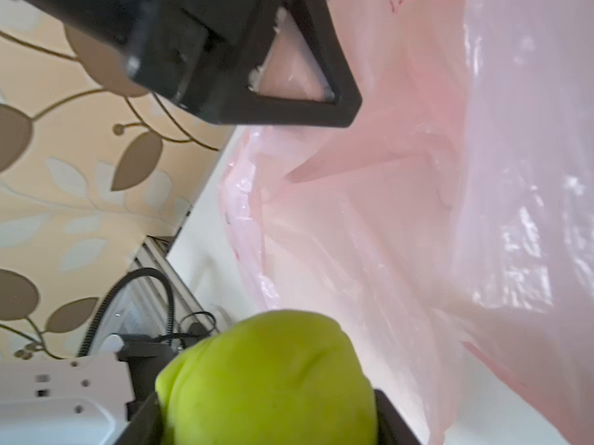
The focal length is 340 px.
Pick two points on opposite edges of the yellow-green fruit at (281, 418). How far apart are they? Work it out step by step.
Physical span ≈ 5.1 cm
Edge pixels: (164, 418), (376, 418)
Span in pixels = 376 - 164 = 212 px
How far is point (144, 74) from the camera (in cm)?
9.8
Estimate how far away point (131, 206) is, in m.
0.576
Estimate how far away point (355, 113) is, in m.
0.148
